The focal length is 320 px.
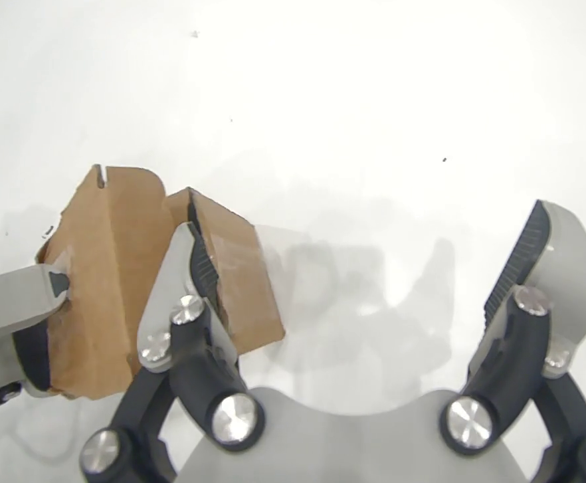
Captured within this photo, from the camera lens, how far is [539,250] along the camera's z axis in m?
0.07

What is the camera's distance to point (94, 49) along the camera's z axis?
313mm

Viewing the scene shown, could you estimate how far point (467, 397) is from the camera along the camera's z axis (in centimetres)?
5.8

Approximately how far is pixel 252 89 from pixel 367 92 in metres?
0.10

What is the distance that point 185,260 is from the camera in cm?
10.3

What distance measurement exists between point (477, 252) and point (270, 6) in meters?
0.28

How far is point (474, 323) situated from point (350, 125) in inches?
6.46

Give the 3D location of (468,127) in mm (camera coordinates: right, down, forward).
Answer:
(132, -85, 215)

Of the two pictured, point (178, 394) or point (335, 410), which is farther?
point (335, 410)

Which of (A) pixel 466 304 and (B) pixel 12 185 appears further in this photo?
(B) pixel 12 185

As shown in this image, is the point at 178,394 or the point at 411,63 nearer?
the point at 178,394

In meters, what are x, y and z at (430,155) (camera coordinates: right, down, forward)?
(0.102, -0.063, 0.218)

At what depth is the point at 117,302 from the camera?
14.3 cm

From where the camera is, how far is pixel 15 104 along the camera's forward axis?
31.8cm

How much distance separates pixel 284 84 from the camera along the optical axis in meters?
0.26

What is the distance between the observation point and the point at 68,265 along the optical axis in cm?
16.4
